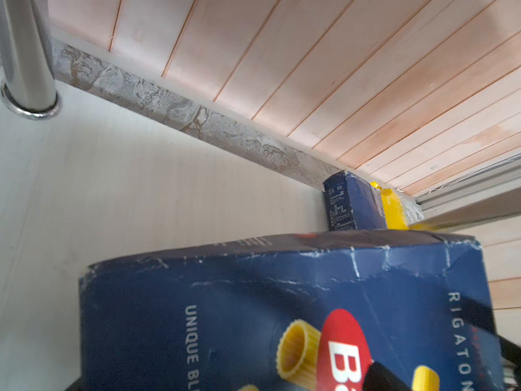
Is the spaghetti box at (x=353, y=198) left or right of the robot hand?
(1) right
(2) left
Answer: (1)
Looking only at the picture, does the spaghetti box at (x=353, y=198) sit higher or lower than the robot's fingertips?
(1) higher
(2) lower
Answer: (1)
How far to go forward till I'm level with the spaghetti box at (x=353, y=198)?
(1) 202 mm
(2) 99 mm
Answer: (1)
